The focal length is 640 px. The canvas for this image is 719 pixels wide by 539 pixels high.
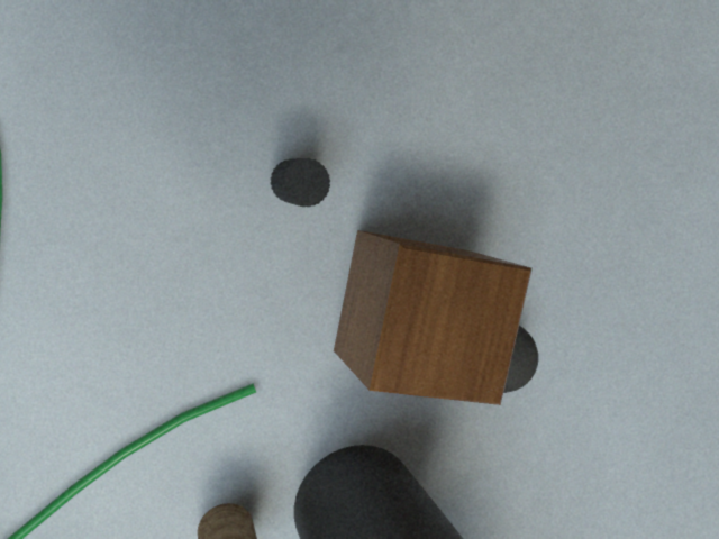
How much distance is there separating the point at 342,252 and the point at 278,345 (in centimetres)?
4.6

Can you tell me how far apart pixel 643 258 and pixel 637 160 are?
46 mm

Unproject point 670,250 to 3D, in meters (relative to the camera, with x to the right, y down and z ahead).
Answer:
(0.145, -0.009, 0.304)

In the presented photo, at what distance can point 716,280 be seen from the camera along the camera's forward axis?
1.033 feet

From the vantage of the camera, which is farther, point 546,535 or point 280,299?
point 546,535

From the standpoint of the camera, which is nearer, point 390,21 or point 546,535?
point 390,21

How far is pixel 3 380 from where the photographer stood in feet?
0.747

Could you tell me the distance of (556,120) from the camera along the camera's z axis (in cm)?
27.7

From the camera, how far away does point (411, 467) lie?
11.12 inches

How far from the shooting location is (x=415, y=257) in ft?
0.697

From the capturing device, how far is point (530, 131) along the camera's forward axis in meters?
0.274

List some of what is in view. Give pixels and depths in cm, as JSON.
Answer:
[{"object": "block", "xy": [430, 319], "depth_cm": 21.8}, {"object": "cap", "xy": [300, 182], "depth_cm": 22.0}]

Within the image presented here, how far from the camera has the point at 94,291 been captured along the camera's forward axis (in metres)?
0.232

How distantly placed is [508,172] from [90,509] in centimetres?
21.7

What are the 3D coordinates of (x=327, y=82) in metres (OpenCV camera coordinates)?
(-0.012, -0.072, 0.246)

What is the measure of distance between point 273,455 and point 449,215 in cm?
12.4

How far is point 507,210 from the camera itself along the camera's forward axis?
277mm
